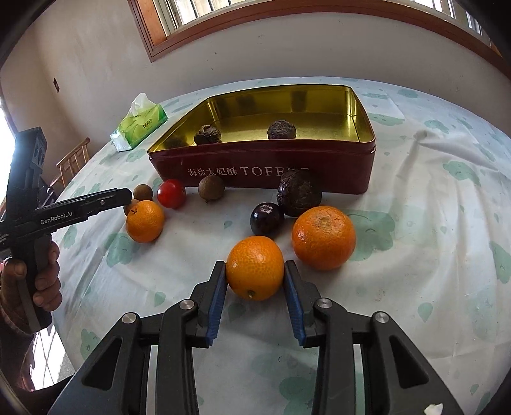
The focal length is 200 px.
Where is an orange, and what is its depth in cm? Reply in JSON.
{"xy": [254, 267], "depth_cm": 10.3}
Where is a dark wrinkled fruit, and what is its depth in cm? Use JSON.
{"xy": [299, 193], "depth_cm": 14.2}
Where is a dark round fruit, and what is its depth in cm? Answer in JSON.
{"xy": [267, 218], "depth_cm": 13.8}
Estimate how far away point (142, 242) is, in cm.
16.8
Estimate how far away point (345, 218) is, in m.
0.113
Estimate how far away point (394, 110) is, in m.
0.245
